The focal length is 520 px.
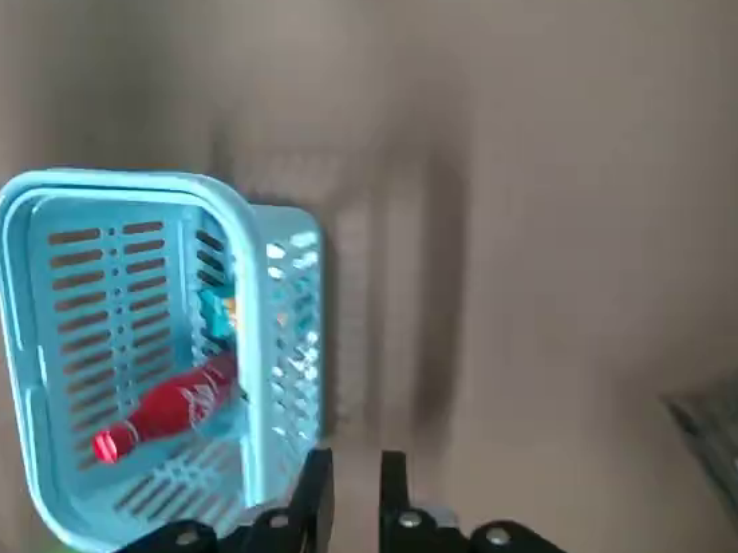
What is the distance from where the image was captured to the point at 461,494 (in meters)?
0.52

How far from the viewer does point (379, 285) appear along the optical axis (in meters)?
0.50

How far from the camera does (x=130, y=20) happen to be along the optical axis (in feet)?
1.77

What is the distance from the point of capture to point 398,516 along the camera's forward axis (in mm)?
109

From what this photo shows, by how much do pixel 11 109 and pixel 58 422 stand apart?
0.38 m

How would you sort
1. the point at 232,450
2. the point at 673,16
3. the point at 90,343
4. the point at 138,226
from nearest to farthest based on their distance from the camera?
1. the point at 673,16
2. the point at 90,343
3. the point at 138,226
4. the point at 232,450

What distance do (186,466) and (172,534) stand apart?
481mm

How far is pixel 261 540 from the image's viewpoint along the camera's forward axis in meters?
0.10

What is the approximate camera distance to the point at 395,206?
1.581ft

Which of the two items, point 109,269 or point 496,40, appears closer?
point 496,40

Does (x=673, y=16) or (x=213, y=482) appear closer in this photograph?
(x=673, y=16)

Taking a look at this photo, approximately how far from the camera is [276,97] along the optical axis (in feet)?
1.64

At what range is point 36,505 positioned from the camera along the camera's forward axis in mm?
453

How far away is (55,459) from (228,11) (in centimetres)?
43.9

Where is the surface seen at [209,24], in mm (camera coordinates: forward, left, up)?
(510, 153, 242)

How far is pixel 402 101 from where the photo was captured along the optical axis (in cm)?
46.1

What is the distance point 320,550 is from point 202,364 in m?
0.46

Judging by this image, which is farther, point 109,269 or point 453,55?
point 109,269

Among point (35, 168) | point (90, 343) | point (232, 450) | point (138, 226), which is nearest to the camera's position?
point (90, 343)

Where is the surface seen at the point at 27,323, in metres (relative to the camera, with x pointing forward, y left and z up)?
(0.425, 0.277, -0.038)

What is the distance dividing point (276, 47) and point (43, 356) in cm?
34.1

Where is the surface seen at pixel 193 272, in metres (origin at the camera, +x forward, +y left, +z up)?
(0.568, 0.190, 0.004)

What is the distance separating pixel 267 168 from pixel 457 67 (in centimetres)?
20.4
